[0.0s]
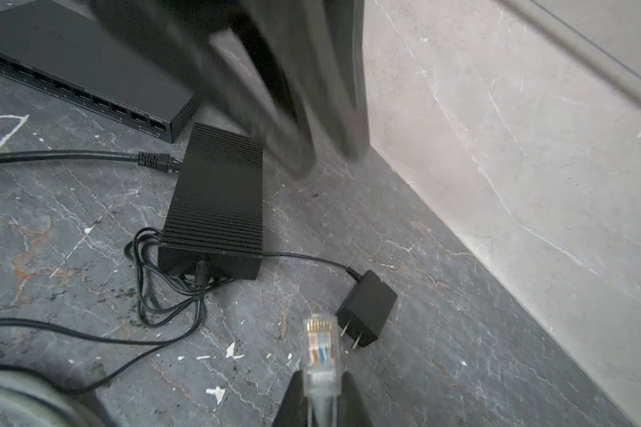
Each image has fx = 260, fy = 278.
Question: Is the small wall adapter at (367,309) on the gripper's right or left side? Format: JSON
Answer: {"value": "right"}

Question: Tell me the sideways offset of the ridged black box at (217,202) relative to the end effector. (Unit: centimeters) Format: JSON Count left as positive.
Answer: {"left_cm": 8.1}

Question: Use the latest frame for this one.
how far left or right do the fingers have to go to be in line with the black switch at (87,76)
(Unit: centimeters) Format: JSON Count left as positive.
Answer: {"left_cm": 20.4}

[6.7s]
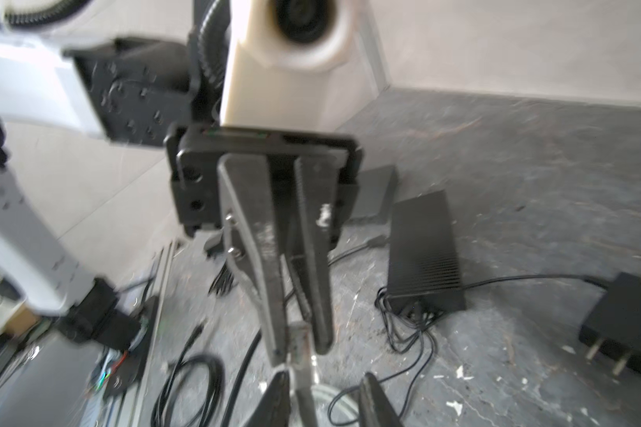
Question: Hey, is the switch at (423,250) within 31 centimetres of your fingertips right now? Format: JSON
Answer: {"value": true}

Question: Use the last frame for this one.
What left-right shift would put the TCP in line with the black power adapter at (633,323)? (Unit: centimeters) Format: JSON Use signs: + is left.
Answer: {"left_cm": -19.7}

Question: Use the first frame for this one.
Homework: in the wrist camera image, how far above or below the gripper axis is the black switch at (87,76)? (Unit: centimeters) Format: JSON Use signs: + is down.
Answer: {"down_cm": -9.9}

